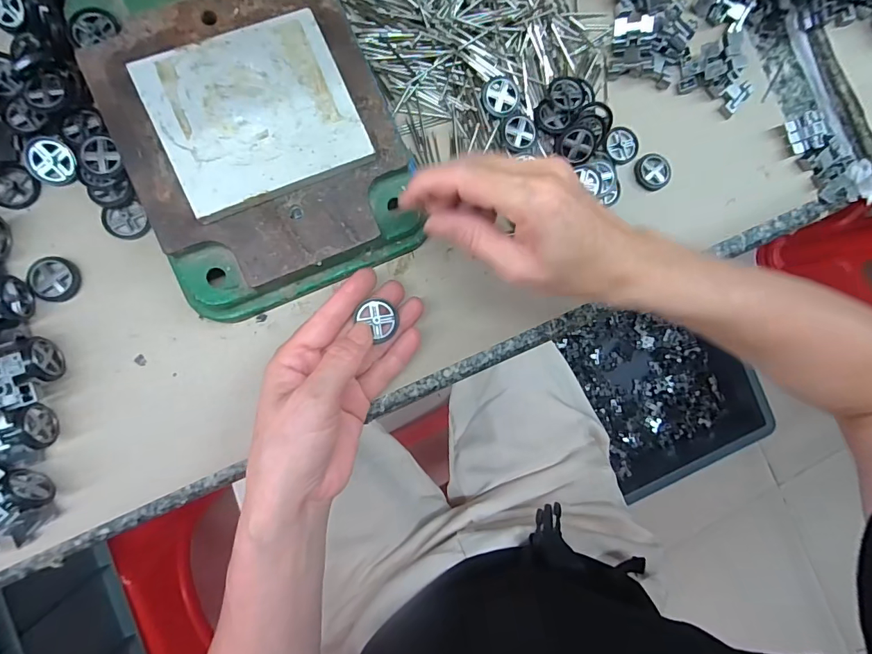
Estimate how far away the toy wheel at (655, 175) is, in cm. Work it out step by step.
Opposite edges: (652, 153), (652, 192)
Physical size ≈ 3.0 cm
Size in the image = 192 - 153 = 39 px
Focal length ≈ 440 px
Depth = focal length * physical size / size in the image = 440 * 3.0 / 39 = 33.8 cm
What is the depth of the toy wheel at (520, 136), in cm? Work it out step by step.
Opposite edges: (519, 114), (519, 153)
Physical size ≈ 2.8 cm
Size in the image = 153 - 114 = 39 px
Depth = focal length * physical size / size in the image = 440 * 2.8 / 39 = 31.6 cm
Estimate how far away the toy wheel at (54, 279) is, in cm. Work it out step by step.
Opposite edges: (25, 279), (82, 279)
Physical size ≈ 3.5 cm
Size in the image = 82 - 25 = 57 px
Depth = focal length * physical size / size in the image = 440 * 3.5 / 57 = 27.0 cm
